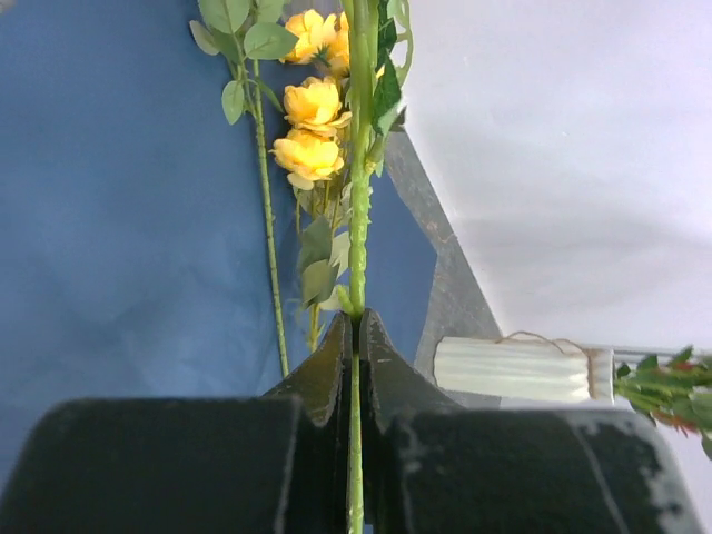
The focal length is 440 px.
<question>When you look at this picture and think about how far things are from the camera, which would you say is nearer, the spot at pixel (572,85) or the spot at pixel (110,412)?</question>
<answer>spot at pixel (110,412)</answer>
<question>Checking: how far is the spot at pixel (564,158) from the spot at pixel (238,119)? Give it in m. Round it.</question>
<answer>0.46</answer>
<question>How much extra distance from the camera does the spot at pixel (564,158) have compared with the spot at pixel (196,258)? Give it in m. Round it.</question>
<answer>0.29</answer>
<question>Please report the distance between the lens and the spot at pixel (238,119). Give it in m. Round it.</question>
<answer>0.36</answer>
